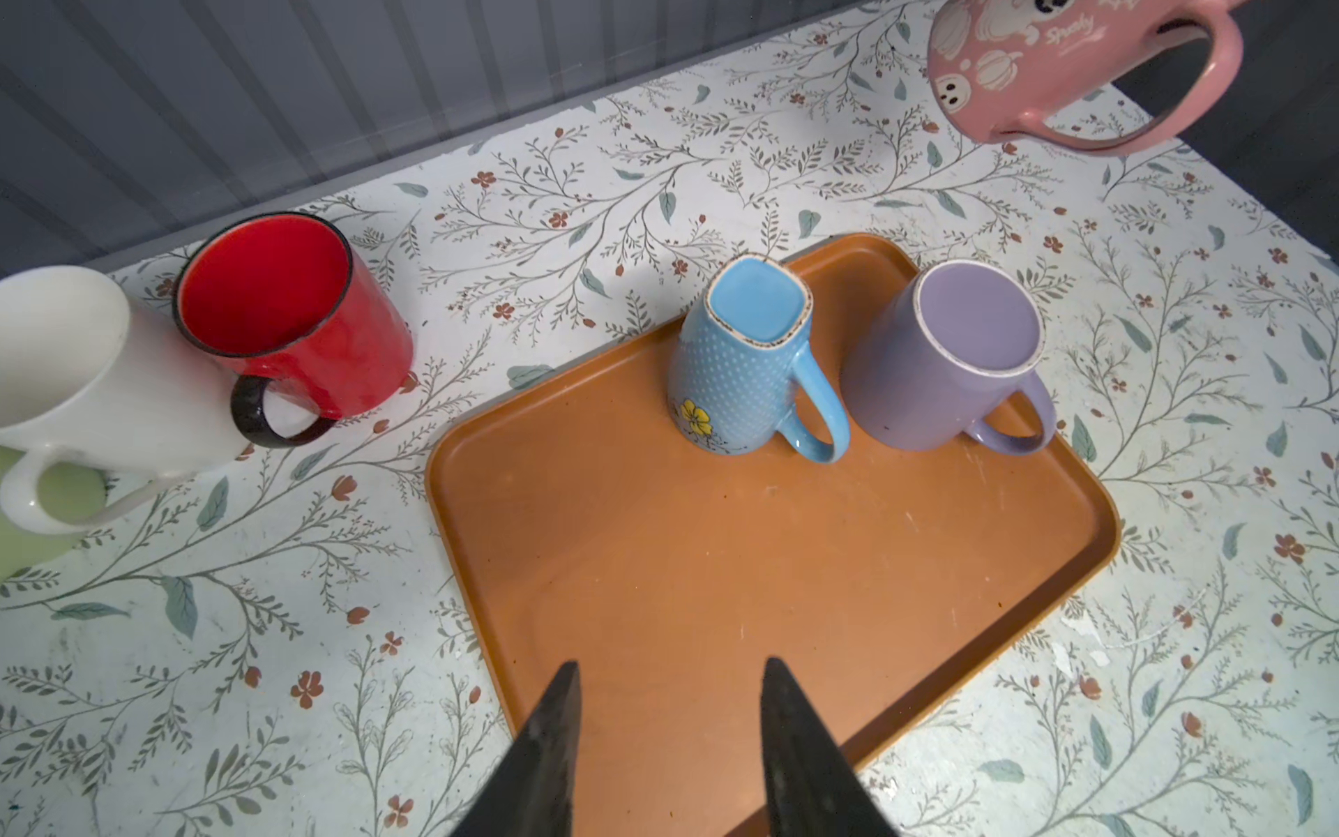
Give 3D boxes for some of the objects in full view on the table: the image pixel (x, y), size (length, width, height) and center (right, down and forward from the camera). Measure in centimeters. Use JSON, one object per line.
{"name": "red mug", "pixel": [284, 301], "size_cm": [11.8, 8.8, 8.7], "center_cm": [-20.6, -3.9, 28.3]}

